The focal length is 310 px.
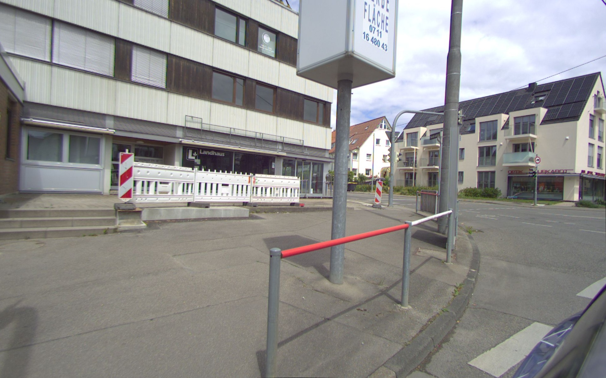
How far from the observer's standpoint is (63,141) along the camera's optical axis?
447 inches

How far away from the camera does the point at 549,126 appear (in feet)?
100

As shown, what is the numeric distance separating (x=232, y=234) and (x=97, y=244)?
2.55 meters

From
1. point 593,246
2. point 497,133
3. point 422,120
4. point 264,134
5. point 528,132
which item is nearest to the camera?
point 593,246

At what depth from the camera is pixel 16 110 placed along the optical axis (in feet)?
32.2

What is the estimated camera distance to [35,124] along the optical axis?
10542mm

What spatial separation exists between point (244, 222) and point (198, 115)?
26.3 ft

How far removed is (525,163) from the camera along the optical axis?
32146 mm

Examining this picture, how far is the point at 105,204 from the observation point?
827 cm

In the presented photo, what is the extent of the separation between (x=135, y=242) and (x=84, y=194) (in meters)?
7.08

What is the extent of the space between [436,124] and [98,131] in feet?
129

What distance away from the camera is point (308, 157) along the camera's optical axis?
19057 mm

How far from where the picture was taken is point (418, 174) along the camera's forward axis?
43231 mm

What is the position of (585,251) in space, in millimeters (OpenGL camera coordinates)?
(6265, -1406, -6864)

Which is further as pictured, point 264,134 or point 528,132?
point 528,132

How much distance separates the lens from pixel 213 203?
35.6ft

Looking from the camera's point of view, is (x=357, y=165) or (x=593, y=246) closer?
(x=593, y=246)

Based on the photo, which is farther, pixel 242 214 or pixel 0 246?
pixel 242 214

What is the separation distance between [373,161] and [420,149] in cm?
1674

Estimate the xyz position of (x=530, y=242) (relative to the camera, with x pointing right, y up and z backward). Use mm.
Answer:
(5942, -1403, -8041)

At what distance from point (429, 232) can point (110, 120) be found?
12.3 m

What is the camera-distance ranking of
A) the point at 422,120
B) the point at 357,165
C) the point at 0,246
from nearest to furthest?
the point at 0,246, the point at 422,120, the point at 357,165

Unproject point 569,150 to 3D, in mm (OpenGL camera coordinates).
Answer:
(25167, 3109, -29138)
